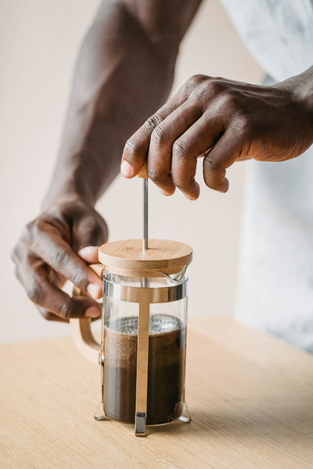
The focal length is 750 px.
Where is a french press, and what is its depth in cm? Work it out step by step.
Position in the image: (140, 329)
Endpoints: (138, 435), (143, 171)
Size in the image = √((143 - 138)² + (435 - 171)²) = 264 px
Actual size ≈ 23.8 cm
Depth = focal length × actual size / size in the image = 750 × 23.8 / 264 = 67.6 cm
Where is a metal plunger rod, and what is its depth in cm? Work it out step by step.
Position in the image: (145, 214)
Endpoints: (144, 249), (145, 178)
Size in the image = √((145 - 144)² + (249 - 178)²) = 71 px
Actual size ≈ 6.5 cm
Depth = focal length × actual size / size in the image = 750 × 6.5 / 71 = 68.7 cm
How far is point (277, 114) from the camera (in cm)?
62.3
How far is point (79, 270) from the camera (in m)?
0.734
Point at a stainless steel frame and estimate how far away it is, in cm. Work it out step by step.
Position in the image: (142, 336)
Endpoints: (137, 435), (142, 287)
Size in the image = √((142 - 137)² + (435 - 287)²) = 148 px
Actual size ≈ 13.0 cm
Depth = focal length × actual size / size in the image = 750 × 13.0 / 148 = 65.9 cm
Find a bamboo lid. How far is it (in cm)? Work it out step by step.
Position in the image: (146, 257)
Endpoints: (98, 254), (191, 256)
Size in the image = √((191 - 98)² + (256 - 254)²) = 93 px
Actual size ≈ 8.2 cm
Depth = focal length × actual size / size in the image = 750 × 8.2 / 93 = 66.1 cm
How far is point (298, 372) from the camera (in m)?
0.826
